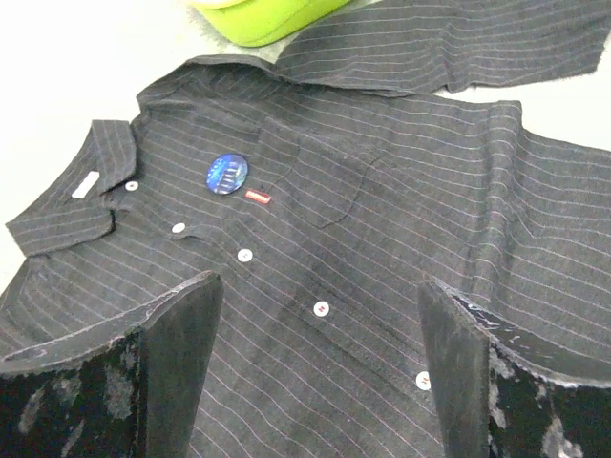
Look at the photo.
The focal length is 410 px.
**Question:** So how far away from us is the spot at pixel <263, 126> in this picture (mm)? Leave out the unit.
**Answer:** 390

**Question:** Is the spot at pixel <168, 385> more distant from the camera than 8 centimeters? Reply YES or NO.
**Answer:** YES

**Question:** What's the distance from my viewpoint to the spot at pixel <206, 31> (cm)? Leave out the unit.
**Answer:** 52.4

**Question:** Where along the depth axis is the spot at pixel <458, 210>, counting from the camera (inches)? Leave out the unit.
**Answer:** 12.3

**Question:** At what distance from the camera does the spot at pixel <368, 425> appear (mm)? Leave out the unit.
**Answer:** 263

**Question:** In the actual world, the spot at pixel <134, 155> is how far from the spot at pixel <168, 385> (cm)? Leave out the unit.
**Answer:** 37.5

